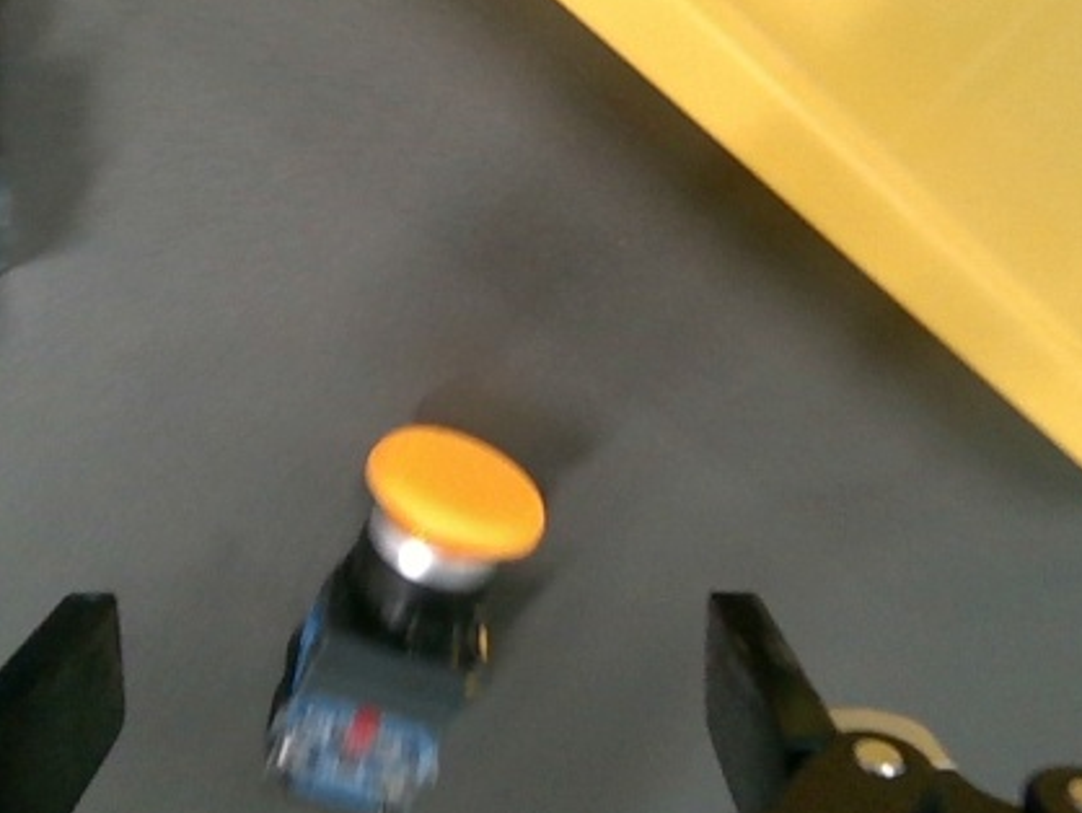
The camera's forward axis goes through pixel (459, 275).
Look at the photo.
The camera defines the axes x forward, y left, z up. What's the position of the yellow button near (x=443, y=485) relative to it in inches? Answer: (8.2, 0.1, -1.7)
